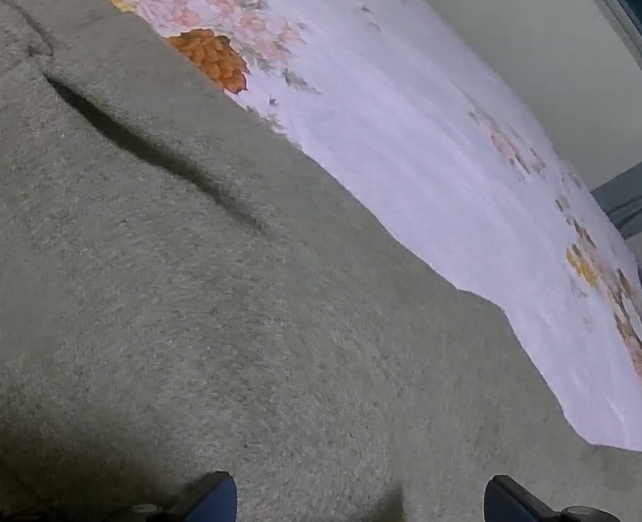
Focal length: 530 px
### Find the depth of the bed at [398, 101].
approximately 0.474 metres

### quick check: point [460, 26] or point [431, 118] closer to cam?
point [431, 118]

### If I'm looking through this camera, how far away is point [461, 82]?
approximately 0.740 metres

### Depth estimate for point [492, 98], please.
approximately 0.854 metres

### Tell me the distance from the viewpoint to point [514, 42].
approximately 1.471 metres

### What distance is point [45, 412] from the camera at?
approximately 0.115 metres

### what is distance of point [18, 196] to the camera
approximately 0.136 metres

